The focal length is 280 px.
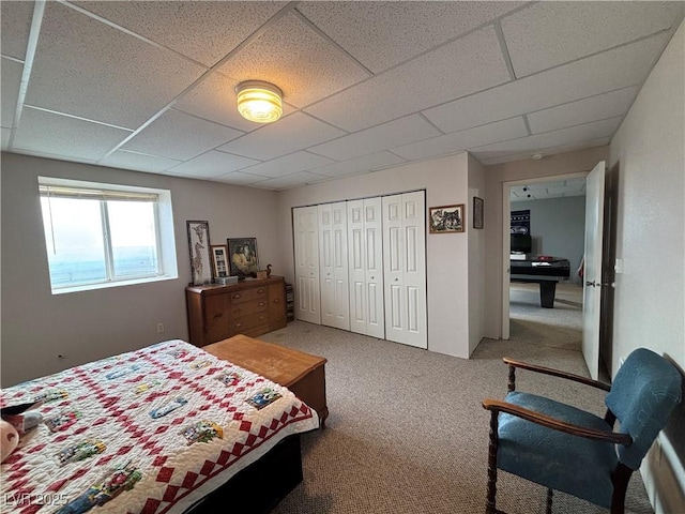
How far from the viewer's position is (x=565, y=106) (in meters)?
1.92

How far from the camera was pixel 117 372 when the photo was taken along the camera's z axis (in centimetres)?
181

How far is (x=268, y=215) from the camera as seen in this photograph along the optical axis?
4.85 metres

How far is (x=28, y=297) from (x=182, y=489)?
2.91 m

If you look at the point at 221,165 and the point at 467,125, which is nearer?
the point at 467,125

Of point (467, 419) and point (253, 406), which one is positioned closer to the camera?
point (253, 406)

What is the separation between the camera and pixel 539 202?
26.6 ft

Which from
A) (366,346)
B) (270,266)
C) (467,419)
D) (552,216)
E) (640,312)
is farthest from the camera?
(552,216)

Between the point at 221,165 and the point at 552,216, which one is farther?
the point at 552,216

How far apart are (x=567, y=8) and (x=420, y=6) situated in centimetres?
58

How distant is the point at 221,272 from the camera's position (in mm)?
4148

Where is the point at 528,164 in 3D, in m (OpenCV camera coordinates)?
(2.25, -1.12, 3.34)

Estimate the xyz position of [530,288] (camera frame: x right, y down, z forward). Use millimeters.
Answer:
(4859, 817, 7129)

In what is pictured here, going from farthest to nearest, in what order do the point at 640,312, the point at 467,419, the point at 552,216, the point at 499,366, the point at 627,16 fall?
the point at 552,216 → the point at 499,366 → the point at 467,419 → the point at 640,312 → the point at 627,16

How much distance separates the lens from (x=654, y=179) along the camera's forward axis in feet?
4.97

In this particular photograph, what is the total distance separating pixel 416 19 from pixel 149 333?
404 centimetres

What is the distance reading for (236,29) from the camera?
3.73ft

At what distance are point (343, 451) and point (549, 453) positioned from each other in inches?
47.1

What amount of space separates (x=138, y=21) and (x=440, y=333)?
11.5 ft

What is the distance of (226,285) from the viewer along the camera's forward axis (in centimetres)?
383

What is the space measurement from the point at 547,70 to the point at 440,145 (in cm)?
122

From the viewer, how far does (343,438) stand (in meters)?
1.97

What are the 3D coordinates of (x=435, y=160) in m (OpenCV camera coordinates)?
(1.07, -1.12, 3.20)
